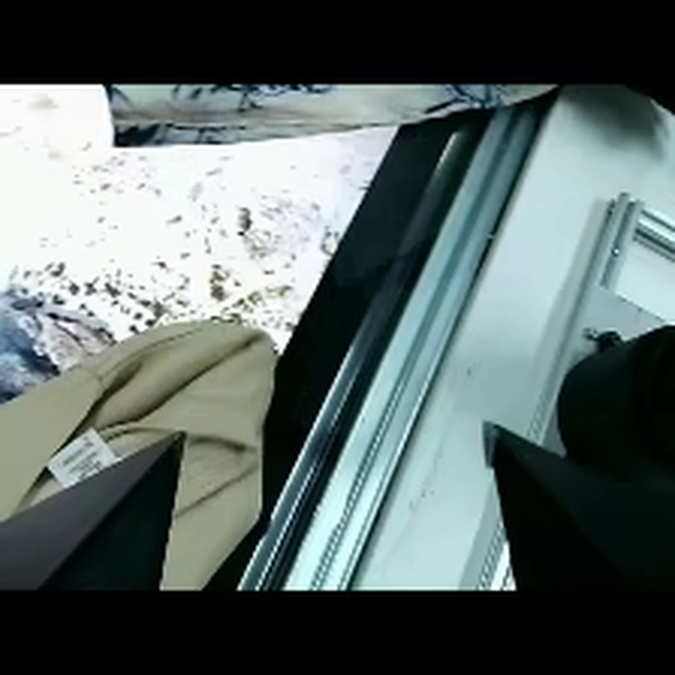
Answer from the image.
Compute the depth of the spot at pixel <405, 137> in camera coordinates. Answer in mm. Estimated at 532mm.
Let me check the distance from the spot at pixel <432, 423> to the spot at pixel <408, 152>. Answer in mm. Looks like 201mm.
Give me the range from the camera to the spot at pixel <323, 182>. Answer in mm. Roughly 499mm from the viewpoint.
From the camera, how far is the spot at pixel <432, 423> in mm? That's 469mm.
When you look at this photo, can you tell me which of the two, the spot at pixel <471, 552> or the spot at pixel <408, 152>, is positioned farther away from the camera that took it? The spot at pixel <408, 152>, by depth.
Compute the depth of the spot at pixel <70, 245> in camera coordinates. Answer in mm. Roughly 443mm.
